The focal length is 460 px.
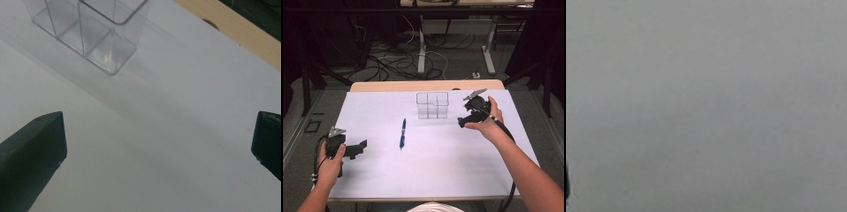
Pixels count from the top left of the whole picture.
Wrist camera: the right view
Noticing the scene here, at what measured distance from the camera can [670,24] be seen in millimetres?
179

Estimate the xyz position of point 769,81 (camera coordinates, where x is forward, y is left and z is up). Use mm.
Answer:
(167, -24, 9)

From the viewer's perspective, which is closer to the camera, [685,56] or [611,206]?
[611,206]

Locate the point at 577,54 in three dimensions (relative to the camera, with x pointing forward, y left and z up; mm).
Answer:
(171, 46, 19)

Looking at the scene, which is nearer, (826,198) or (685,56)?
(826,198)

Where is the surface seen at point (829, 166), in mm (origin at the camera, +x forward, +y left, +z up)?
(151, -41, -20)

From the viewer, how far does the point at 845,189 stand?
0.146 m

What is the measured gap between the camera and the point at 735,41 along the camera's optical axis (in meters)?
0.176

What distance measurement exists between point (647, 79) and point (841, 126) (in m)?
0.071

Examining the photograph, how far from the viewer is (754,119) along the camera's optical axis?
159mm

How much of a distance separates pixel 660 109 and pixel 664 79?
1.2cm

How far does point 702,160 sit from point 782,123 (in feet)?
0.101

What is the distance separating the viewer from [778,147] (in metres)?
0.154

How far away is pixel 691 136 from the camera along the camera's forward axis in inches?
6.10

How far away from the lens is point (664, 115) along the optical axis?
0.159 m

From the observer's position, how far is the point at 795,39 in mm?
177

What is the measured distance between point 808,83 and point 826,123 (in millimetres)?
17

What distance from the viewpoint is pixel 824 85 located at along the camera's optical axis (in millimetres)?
167

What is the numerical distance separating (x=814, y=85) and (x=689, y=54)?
1.88 inches

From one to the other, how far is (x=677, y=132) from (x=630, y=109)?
0.018 meters
